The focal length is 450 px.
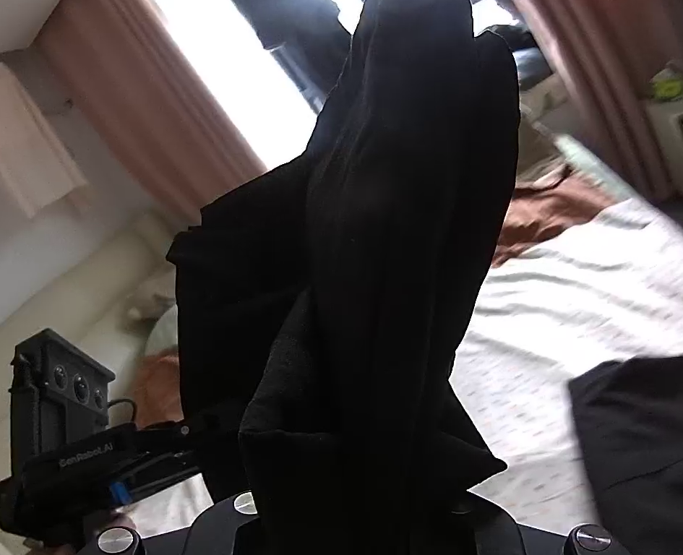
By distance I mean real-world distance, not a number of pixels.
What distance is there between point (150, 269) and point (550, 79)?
194.4cm

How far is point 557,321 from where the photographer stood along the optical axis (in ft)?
2.067

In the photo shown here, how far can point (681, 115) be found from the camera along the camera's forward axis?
0.992 metres

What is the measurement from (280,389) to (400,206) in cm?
4.6

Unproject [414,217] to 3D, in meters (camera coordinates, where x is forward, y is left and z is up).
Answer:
(0.088, -0.015, 0.012)

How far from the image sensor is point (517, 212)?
97.2 cm

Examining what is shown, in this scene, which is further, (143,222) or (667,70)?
(143,222)

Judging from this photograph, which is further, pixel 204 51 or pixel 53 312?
pixel 204 51

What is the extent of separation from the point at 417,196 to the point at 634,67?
5.533 ft

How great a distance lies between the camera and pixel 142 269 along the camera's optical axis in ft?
6.472

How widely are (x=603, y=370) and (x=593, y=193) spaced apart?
0.572 metres

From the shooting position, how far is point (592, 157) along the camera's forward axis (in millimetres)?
1103

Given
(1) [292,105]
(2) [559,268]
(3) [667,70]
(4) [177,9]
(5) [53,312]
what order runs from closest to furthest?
(2) [559,268] → (3) [667,70] → (5) [53,312] → (4) [177,9] → (1) [292,105]

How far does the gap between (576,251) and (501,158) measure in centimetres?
76.9

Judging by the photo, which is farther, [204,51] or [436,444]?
[204,51]

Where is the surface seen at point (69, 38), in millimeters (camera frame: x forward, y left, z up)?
(1683, 1358, 1221)

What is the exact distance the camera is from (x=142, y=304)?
171.2 centimetres

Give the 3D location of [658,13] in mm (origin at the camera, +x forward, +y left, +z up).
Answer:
(1104, -1152, 1002)

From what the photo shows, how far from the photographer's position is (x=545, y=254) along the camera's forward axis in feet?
2.650

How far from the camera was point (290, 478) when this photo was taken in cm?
8.0

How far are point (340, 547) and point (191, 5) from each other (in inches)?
101.88

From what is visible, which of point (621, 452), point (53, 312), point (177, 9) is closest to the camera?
point (621, 452)

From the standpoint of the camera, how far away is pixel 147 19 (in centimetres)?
159.3
